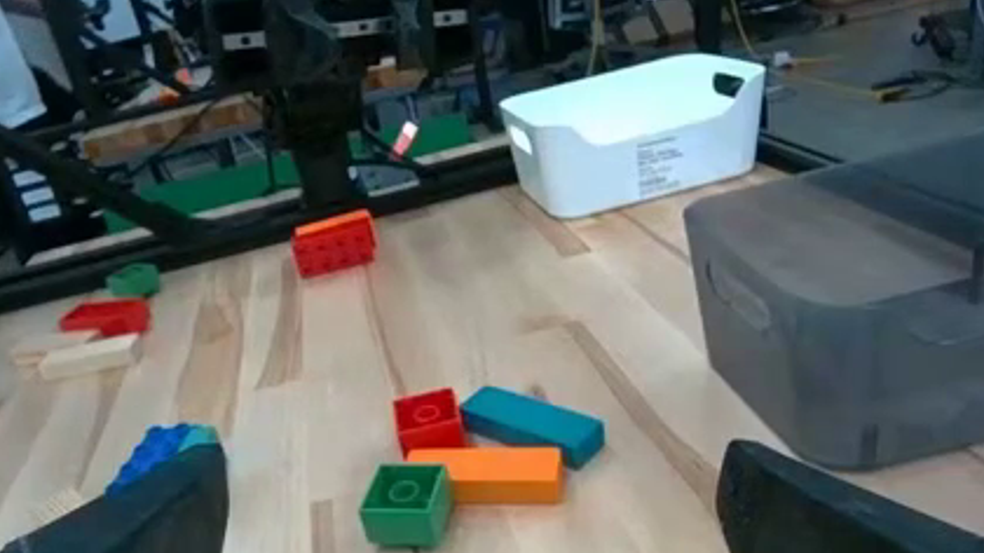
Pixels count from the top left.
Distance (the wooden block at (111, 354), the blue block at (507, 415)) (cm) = 32.7
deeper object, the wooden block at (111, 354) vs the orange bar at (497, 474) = wooden block
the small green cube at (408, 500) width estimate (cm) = 3.8
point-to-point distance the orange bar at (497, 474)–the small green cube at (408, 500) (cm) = 4.2
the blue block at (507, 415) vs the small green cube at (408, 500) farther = blue block
